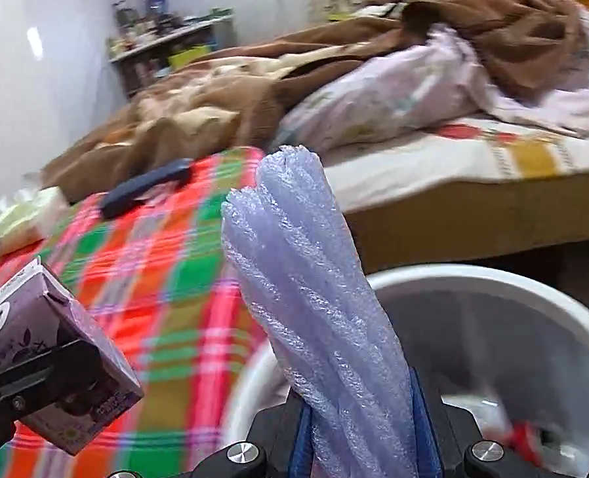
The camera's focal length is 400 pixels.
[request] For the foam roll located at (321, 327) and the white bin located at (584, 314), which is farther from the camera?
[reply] The white bin lies farther out.
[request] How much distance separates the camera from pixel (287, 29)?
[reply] It's about 2.464 meters away.
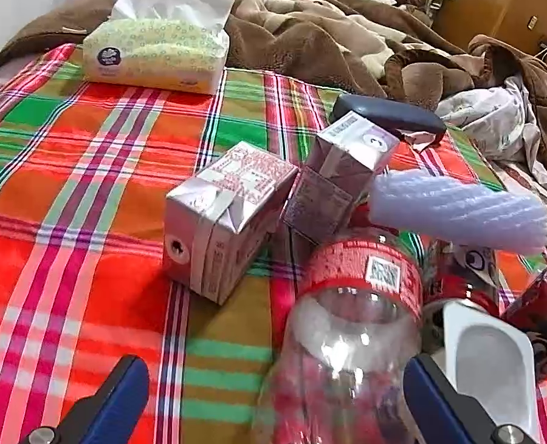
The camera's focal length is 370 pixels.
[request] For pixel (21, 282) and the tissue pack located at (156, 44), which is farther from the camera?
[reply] The tissue pack located at (156, 44) lies farther out.
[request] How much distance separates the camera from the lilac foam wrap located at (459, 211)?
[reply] It's about 0.180 meters away.
